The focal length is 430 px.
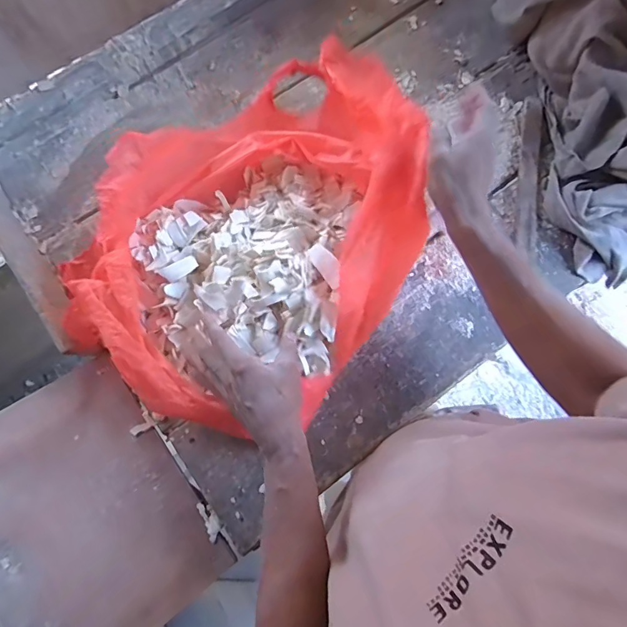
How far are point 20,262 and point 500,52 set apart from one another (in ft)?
2.61

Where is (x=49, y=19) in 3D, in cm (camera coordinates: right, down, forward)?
(-39.4, -43.7, 63.5)

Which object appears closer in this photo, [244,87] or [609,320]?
[244,87]

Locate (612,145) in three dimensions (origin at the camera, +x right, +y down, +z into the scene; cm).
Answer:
(39.2, -22.0, 55.9)

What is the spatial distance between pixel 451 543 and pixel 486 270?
26.2cm

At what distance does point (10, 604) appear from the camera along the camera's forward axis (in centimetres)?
43.5

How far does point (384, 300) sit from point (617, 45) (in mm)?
460

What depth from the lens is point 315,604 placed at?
0.35 m

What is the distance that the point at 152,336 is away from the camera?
0.57 m

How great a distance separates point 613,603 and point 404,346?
388 millimetres

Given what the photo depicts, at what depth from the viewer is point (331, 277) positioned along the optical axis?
0.52m

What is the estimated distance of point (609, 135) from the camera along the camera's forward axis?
1.926ft

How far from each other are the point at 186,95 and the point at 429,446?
0.64m

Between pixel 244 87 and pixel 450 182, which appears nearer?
pixel 450 182

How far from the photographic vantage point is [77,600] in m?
0.45

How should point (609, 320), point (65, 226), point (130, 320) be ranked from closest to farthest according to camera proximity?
point (130, 320) → point (65, 226) → point (609, 320)

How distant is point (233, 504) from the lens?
0.51 metres

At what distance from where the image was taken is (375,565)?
0.31 m

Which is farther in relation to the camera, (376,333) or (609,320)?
(609,320)

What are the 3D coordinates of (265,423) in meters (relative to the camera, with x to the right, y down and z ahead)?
(-0.046, 0.105, 0.407)

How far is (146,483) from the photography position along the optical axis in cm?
51.5

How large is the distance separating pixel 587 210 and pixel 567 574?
507mm

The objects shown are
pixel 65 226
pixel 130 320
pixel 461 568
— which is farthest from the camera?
pixel 65 226
